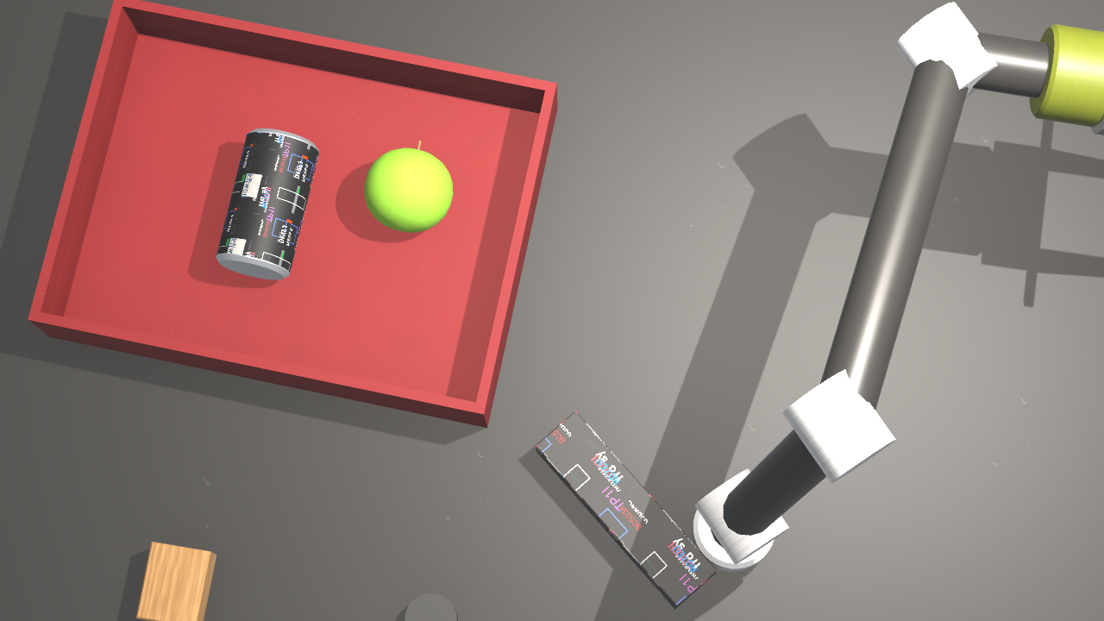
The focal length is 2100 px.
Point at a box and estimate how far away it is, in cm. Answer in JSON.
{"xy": [625, 510], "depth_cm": 179.8}
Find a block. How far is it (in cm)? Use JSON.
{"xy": [176, 584], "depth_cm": 179.2}
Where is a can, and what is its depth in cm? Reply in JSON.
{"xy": [267, 203], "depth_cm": 182.5}
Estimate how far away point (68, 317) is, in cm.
187.3
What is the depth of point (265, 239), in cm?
182.0
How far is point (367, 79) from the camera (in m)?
1.916
